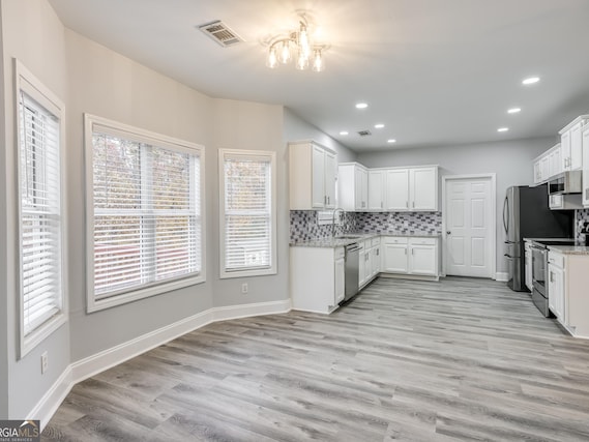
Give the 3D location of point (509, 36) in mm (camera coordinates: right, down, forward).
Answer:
(1723, -1473, 2512)

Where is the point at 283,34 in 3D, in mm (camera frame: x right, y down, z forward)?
(-87, -1467, 2536)

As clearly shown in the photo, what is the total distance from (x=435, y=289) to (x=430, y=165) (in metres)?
2.62

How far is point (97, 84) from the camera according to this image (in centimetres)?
274

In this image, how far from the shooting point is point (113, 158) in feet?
9.54

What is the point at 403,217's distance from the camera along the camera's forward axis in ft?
22.5

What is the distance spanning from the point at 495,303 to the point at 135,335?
15.2ft

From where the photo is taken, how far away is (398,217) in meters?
6.88

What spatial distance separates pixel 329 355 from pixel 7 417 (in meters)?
2.20

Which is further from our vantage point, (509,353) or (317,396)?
(509,353)

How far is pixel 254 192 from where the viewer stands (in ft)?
13.7

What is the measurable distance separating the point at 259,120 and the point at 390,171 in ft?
11.5

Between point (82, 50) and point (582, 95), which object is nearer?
point (82, 50)

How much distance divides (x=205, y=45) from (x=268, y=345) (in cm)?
280

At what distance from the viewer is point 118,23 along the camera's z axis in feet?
7.95

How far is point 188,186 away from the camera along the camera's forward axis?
3.66 metres

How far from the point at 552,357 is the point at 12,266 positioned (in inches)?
160

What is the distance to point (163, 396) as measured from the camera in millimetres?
2335

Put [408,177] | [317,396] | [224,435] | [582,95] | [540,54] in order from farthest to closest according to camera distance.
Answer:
[408,177]
[582,95]
[540,54]
[317,396]
[224,435]

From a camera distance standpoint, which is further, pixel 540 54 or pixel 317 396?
pixel 540 54

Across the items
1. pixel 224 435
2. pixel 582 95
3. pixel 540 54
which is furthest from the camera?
pixel 582 95

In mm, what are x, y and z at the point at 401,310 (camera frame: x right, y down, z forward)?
(1449, 1207, 4312)

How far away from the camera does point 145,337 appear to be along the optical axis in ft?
10.3
